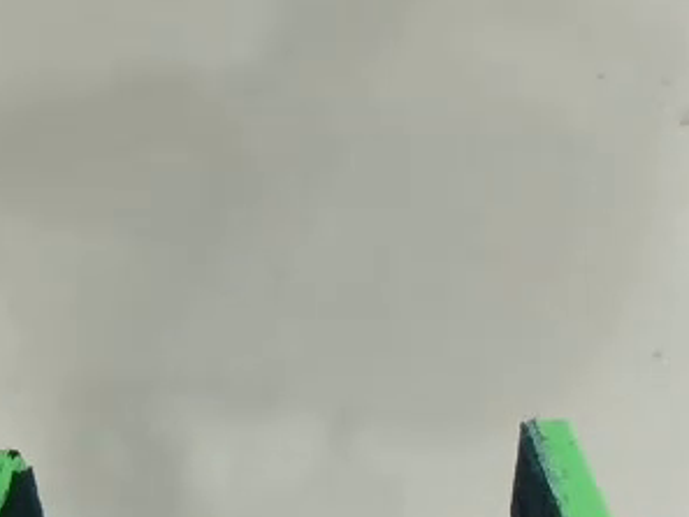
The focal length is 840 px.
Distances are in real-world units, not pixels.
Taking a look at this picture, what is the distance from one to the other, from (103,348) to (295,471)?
8.8 centimetres

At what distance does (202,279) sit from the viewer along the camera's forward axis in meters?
0.268

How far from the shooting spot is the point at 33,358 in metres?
0.289

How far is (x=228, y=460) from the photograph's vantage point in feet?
1.028

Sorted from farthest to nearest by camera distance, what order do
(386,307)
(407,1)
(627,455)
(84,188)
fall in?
(627,455) → (386,307) → (84,188) → (407,1)

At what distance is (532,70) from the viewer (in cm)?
22.9

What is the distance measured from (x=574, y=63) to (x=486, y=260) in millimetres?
69

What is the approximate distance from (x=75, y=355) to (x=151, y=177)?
0.080 meters

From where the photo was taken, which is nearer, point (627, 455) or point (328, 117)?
point (328, 117)

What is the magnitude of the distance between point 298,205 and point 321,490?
12.6 centimetres

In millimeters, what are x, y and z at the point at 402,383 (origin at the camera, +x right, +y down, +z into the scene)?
(20, 43, 290)

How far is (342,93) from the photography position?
0.768ft

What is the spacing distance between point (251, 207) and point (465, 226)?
65 mm

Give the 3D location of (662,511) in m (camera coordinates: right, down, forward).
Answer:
(0.135, 0.104, 0.325)

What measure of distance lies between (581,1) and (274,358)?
153 millimetres

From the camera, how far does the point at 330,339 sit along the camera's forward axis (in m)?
0.280

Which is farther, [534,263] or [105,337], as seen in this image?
[105,337]

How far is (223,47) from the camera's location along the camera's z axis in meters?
0.227

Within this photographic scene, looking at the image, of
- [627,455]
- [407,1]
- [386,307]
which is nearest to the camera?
[407,1]

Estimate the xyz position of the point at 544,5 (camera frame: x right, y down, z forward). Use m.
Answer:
(0.055, -0.068, 0.218)

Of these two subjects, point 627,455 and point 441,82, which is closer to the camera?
point 441,82

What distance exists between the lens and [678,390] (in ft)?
0.950

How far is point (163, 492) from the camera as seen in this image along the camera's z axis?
1.067 ft
